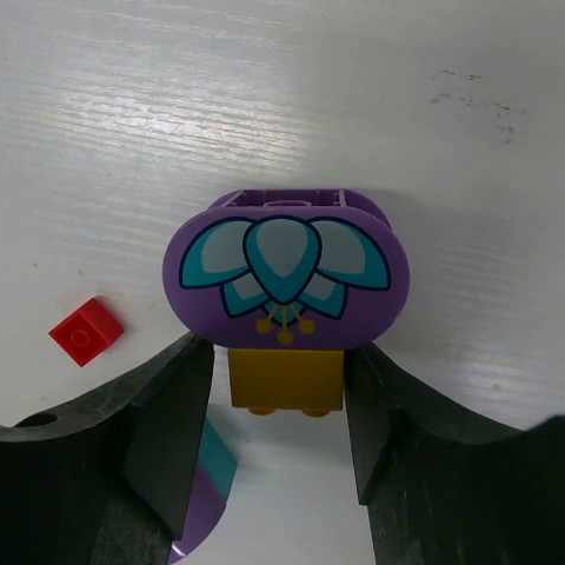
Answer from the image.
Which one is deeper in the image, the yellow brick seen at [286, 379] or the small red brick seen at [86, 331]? small red brick
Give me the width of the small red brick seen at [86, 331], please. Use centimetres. 2.0
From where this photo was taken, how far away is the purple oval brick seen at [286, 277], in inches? 4.4
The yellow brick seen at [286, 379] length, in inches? 1.2
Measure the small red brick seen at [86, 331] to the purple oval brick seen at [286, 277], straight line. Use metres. 0.078
